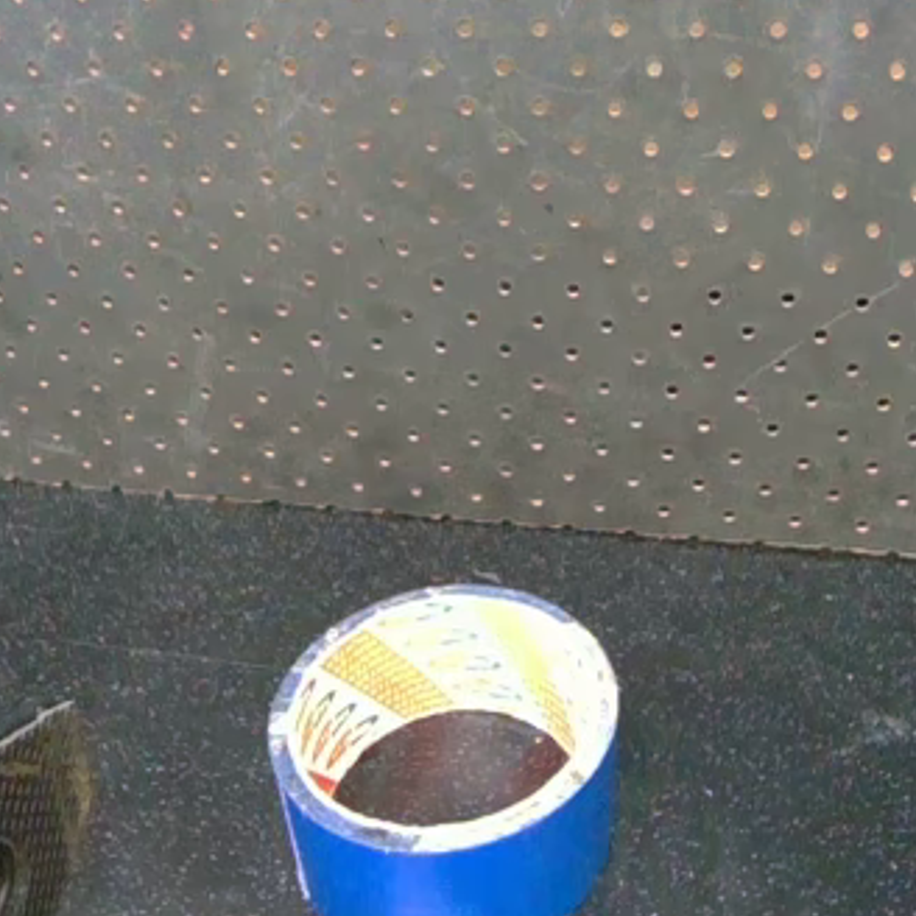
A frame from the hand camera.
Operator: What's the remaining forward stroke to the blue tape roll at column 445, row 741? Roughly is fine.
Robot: ~5in
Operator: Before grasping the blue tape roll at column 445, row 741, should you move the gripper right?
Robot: no
